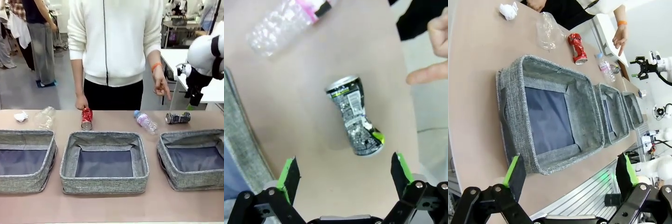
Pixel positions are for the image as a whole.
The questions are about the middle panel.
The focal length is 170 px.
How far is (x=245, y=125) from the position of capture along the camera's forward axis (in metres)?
0.236

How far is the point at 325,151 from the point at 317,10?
0.211 meters

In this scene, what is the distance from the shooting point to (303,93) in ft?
0.820

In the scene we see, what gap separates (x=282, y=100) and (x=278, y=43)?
0.086 metres

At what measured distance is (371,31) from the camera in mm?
237

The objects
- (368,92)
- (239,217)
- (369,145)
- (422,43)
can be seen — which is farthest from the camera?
(422,43)

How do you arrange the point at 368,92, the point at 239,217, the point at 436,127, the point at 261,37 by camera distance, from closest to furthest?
the point at 239,217, the point at 261,37, the point at 368,92, the point at 436,127

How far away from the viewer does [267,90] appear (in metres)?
0.243

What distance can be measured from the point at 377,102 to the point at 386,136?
0.203 ft

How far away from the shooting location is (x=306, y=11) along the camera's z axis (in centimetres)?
18.3

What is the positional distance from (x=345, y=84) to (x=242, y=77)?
16.1 cm

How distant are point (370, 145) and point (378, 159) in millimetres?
75

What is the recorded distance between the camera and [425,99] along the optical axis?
1.204 metres

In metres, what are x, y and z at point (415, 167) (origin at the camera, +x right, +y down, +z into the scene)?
(0.159, 0.110, 0.302)

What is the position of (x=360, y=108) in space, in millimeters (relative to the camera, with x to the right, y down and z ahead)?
(32, -5, 218)

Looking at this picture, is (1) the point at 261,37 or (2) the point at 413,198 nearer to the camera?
(2) the point at 413,198

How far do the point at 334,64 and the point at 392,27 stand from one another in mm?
114

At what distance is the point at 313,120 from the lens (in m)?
0.261

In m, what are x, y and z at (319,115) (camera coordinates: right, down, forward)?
(-0.025, 0.005, 0.260)

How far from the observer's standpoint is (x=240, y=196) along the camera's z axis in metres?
0.082

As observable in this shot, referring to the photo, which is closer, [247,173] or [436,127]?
[247,173]

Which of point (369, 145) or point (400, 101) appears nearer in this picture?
point (369, 145)

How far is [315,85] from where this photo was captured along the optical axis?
24.9 centimetres
